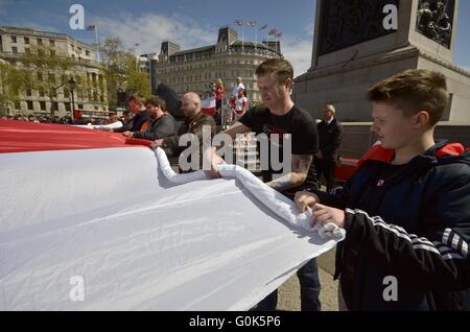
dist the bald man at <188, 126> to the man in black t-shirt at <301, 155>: 1.37m
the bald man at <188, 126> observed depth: 2.73m
